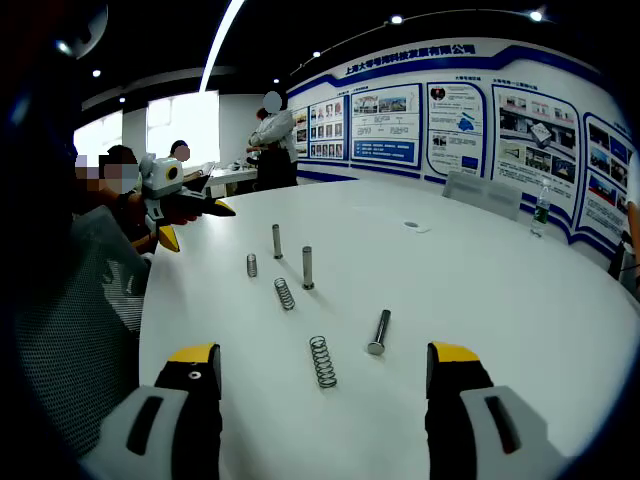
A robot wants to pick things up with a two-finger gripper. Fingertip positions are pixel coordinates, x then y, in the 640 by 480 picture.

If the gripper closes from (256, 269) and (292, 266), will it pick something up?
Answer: No

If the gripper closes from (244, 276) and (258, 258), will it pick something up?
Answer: No

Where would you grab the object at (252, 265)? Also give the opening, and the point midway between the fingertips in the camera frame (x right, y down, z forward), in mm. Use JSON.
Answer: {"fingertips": [[241, 268], [263, 264]], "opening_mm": 37, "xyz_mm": [-114, 31, 323]}

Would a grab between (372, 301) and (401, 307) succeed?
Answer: No

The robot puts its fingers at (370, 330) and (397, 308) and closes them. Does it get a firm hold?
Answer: No

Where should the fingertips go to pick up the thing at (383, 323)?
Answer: [[366, 329], [395, 334]]

